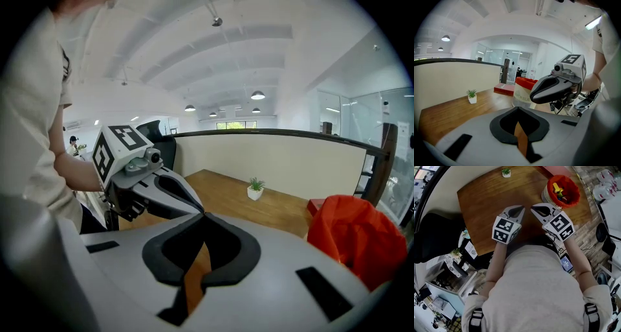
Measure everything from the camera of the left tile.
Query: camera to the spot at pixel (115, 152) distance pls
Roughly is fine.
Result: 88 mm
Query: which is deeper the spot at pixel (117, 144) or the spot at pixel (148, 149)
Result: the spot at pixel (148, 149)
Query: The spot at pixel (202, 207) — depth? Roughly is fine.
Result: 139 mm
Query: In this image, is the spot at pixel (138, 117) over 8300 mm away from the camera?
Result: no
Query: What is the distance between the camera and the spot at pixel (243, 179)? Roughly is fine.
Result: 614 mm
Query: Estimate the distance from the camera to the spot at pixel (217, 74). Roughly is fine.
Result: 3085 mm
